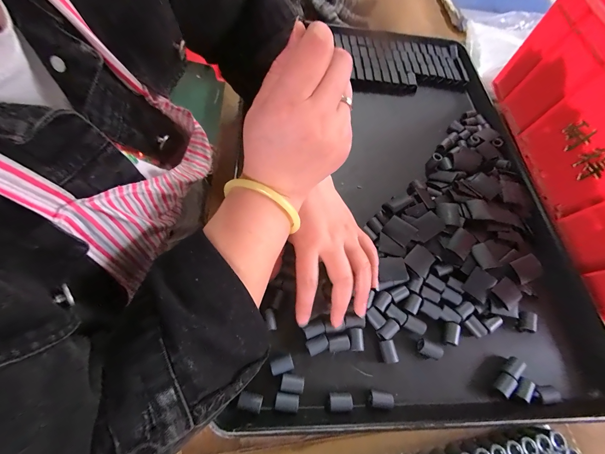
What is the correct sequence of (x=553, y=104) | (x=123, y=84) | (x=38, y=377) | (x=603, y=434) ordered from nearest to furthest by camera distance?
(x=38, y=377), (x=123, y=84), (x=603, y=434), (x=553, y=104)

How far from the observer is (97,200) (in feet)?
0.585

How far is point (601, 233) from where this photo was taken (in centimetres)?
29.4

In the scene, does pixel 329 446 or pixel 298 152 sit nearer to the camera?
pixel 298 152

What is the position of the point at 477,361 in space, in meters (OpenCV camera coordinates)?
(0.177, 0.136, 0.265)

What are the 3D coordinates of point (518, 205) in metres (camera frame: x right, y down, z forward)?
(0.275, -0.027, 0.333)

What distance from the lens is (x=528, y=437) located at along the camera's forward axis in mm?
219

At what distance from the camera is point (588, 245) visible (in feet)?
1.008

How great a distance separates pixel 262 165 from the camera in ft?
0.629

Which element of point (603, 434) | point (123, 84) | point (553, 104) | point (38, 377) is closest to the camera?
point (38, 377)

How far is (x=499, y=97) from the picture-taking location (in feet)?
1.424

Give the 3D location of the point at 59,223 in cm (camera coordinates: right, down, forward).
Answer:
(-15.3, -0.2, 16.4)

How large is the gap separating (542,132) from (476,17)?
1.175 ft

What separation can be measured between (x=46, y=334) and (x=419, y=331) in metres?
0.288

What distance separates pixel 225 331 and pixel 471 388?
0.241 meters

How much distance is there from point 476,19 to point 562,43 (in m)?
0.281

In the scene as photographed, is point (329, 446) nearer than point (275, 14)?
Yes

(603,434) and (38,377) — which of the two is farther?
(603,434)

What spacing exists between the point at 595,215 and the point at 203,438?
18.57 inches

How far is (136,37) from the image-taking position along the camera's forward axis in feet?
0.685

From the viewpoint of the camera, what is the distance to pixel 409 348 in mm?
262

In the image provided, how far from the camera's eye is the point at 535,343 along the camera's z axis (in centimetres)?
27.9

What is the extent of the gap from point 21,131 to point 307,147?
0.155 meters
